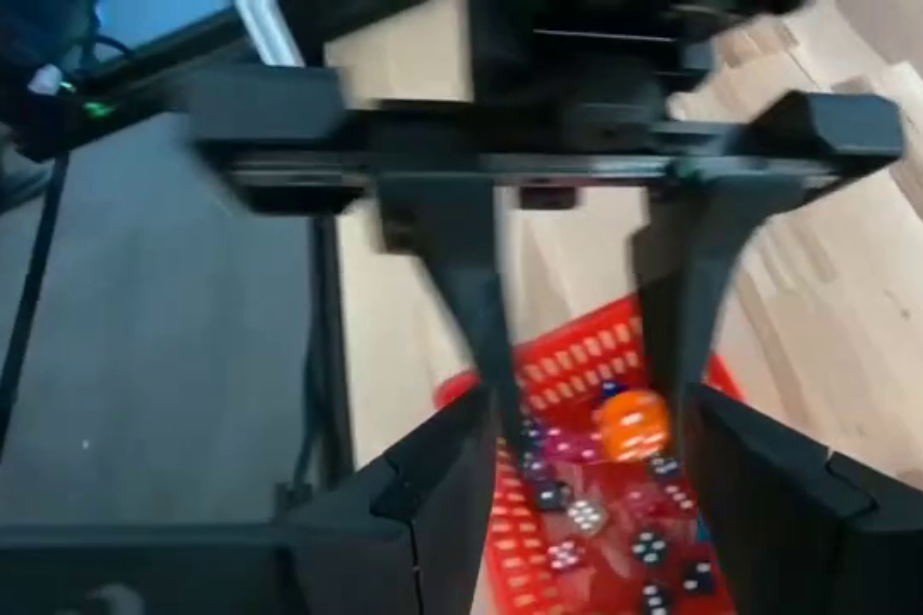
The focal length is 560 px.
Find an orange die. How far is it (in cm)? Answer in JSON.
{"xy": [633, 417], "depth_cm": 15.5}
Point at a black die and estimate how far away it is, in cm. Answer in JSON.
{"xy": [698, 579], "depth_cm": 22.5}
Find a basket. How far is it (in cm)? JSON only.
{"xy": [588, 352], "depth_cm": 25.4}
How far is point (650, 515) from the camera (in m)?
0.24
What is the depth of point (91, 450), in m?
1.35
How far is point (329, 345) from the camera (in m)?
0.34
